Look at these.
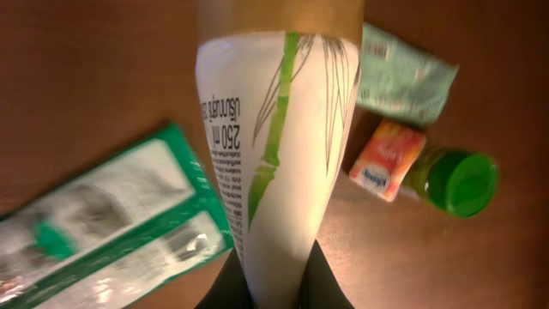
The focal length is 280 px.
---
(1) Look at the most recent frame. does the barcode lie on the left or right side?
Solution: left
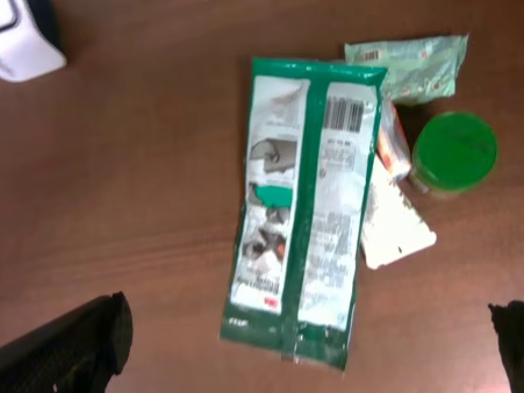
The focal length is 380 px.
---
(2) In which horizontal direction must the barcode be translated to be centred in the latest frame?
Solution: left
